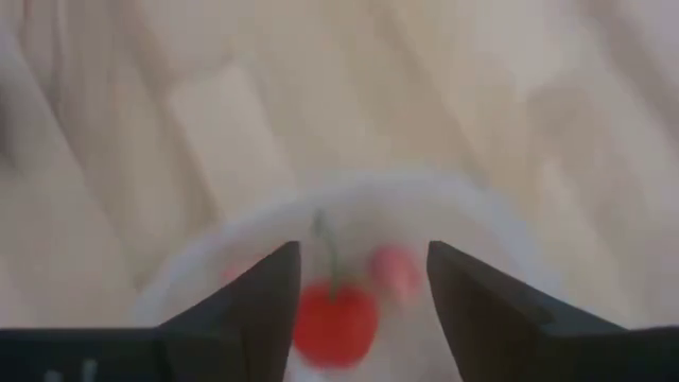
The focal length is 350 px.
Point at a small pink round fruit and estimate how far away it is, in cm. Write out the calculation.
Position in the image: (395, 272)
Endpoints: (374, 251), (419, 288)
Size in the image = sqrt((419 - 374)^2 + (288 - 251)^2) = 58 px
Actual size ≈ 3.1 cm
Depth = focal length * actual size / size in the image = 350 * 3.1 / 58 = 18.7 cm
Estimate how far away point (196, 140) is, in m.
0.181
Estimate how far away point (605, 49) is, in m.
0.216
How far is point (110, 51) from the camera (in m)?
0.182
